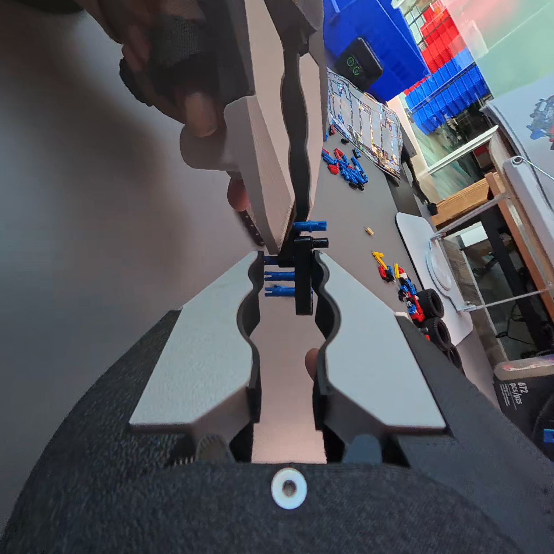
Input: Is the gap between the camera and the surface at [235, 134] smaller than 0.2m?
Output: Yep
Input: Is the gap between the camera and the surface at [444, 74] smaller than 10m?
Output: Yep
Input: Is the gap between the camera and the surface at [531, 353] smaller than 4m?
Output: Yep
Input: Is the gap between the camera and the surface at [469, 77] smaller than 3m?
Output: Nope
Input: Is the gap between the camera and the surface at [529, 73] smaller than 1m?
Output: Nope
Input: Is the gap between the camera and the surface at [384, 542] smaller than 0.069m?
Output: Yep
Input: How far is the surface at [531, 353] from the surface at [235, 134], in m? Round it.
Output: About 3.4m
